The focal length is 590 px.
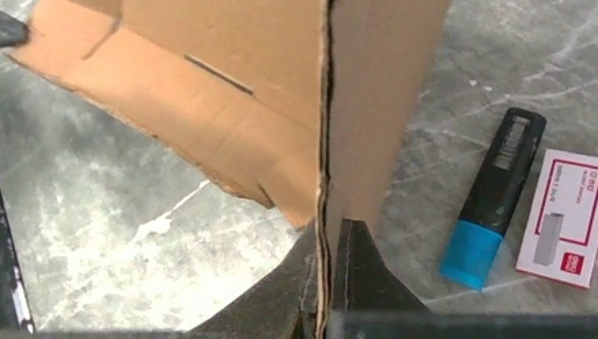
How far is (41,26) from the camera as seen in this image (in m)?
0.43

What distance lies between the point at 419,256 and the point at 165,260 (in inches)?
7.33

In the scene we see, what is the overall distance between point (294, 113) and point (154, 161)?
132 millimetres

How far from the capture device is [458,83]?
1.192ft

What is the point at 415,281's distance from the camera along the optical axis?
33.7cm

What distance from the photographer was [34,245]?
0.49m

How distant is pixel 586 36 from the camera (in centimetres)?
33.3

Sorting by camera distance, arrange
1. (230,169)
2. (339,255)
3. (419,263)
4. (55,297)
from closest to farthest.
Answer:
(339,255), (419,263), (230,169), (55,297)

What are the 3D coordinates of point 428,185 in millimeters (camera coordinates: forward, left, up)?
(351, -79, -10)

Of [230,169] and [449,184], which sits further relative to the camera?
[230,169]

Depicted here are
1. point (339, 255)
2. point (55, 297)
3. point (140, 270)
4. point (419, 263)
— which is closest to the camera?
point (339, 255)

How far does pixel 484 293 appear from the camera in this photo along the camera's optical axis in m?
0.32

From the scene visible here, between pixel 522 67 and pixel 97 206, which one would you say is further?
pixel 97 206

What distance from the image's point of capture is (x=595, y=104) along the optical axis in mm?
319

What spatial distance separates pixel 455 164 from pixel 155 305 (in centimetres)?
22.6

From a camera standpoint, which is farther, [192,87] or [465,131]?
[192,87]

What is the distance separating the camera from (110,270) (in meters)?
0.45

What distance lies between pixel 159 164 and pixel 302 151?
132mm

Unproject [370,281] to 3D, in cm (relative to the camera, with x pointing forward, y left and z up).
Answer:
(9.8, -1.2, -1.9)

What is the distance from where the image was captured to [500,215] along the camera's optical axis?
31.1 centimetres

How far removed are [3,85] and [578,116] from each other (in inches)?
20.29

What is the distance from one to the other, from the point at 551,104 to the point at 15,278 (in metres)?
0.42

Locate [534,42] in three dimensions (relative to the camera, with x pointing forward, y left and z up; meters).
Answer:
(0.347, -0.145, 0.078)
